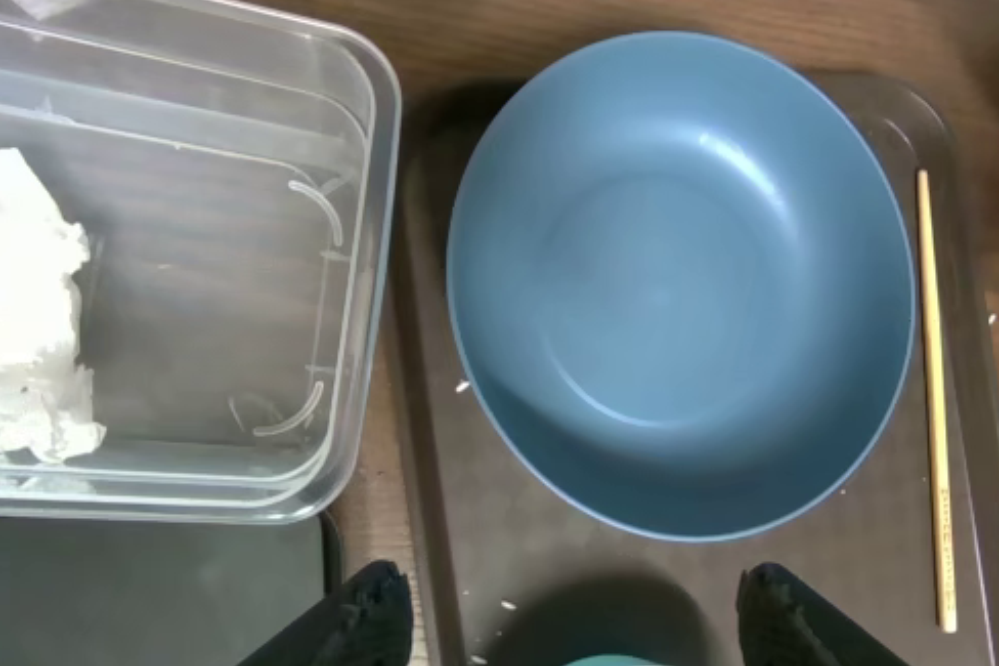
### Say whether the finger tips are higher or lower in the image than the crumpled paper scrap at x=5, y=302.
lower

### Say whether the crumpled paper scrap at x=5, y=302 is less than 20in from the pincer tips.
yep

